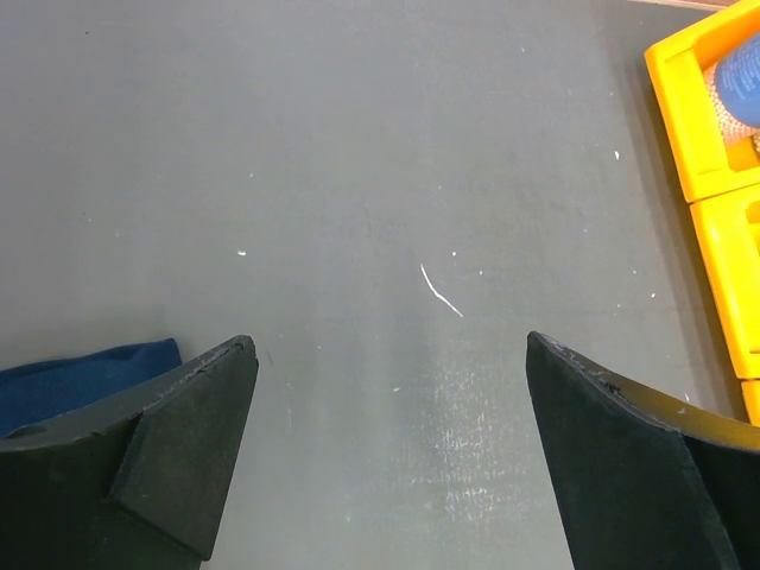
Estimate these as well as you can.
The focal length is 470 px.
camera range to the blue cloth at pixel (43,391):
21.1 centimeters
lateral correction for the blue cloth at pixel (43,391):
left: 15.9 centimeters
